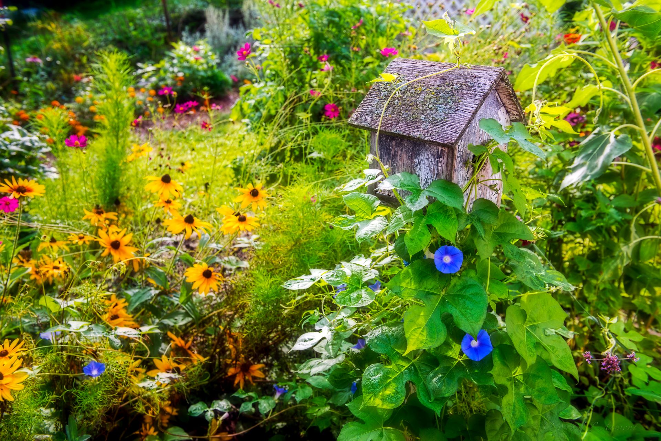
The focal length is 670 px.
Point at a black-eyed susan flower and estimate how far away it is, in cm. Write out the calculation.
Pixel: (187, 224)
Opposite edges: (163, 223), (211, 227)
Size in pixels = √((211 − 163)² + (227 − 223)²) = 48 px
True size ≈ 7.8 cm
Distance = focal length × true size ÷ size in pixels = 670 × 7.8 ÷ 48 = 108.9 cm
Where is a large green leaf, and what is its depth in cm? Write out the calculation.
Pixel: (595, 157)
Opposite edges: (560, 186), (628, 135)
Size in pixels = √((628 − 560)² + (186 − 135)²) = 85 px
True size ≈ 13.8 cm
Distance = focal length × true size ÷ size in pixels = 670 × 13.8 ÷ 85 = 108.8 cm
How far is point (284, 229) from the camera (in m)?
1.143
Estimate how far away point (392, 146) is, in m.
0.876
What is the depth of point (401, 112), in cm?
84.5
